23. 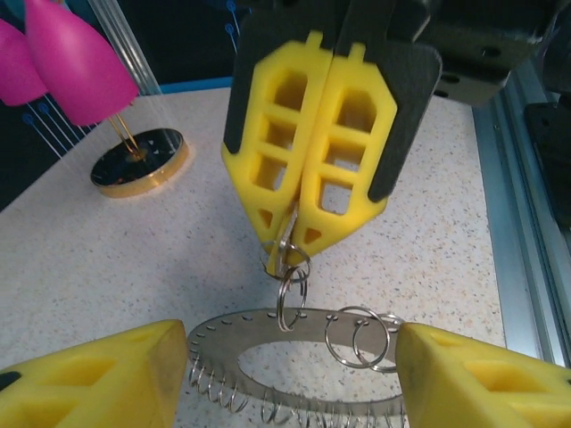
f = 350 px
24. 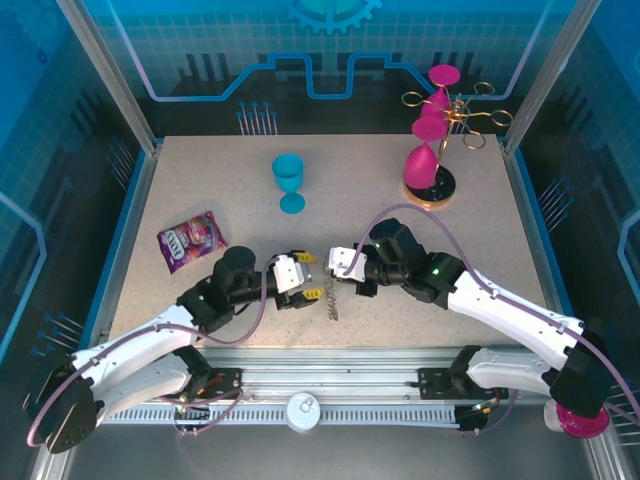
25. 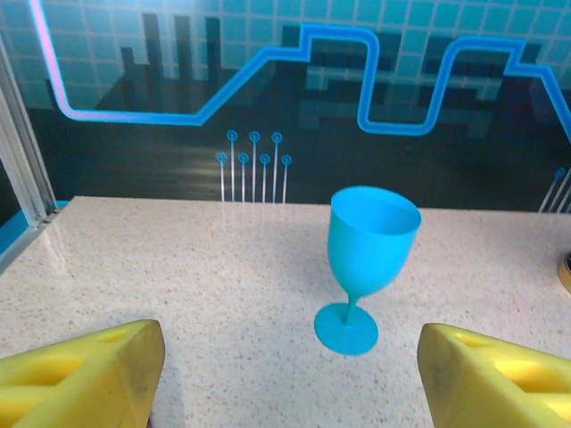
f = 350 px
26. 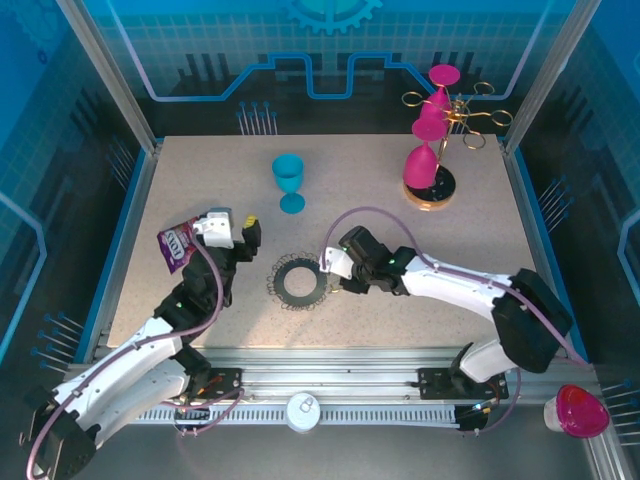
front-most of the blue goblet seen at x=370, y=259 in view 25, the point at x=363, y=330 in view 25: the blue goblet seen at x=370, y=259 in view 25
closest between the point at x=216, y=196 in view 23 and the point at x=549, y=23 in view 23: the point at x=549, y=23 in view 23
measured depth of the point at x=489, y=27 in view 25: 49.9 centimeters
